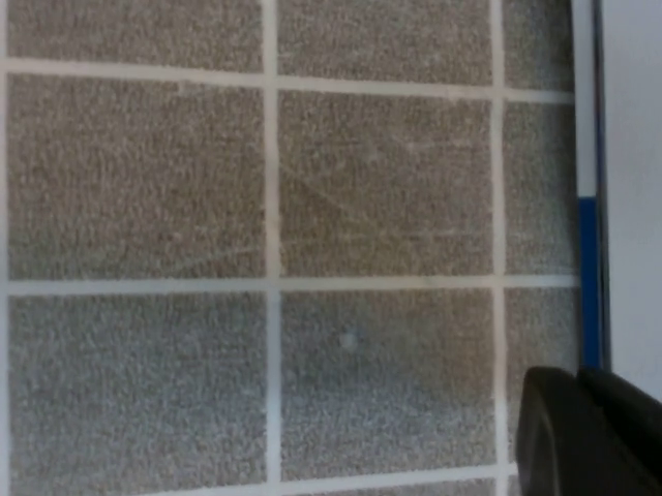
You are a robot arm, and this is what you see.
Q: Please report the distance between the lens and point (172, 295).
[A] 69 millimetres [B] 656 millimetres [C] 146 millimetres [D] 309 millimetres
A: C
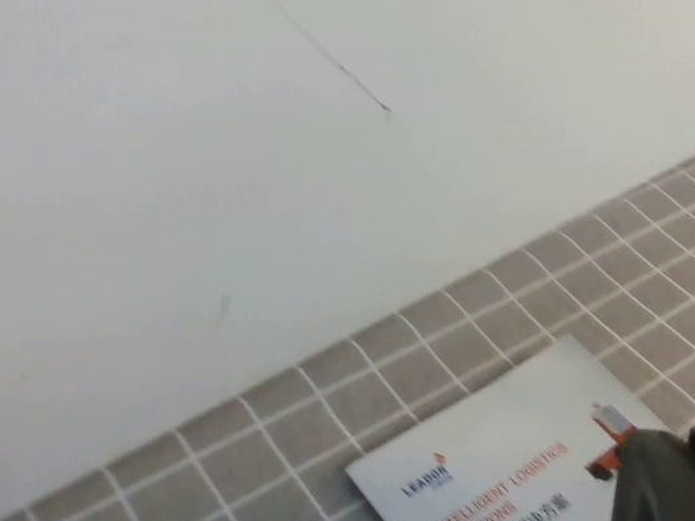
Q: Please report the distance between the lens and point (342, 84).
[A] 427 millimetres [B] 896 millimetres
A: A
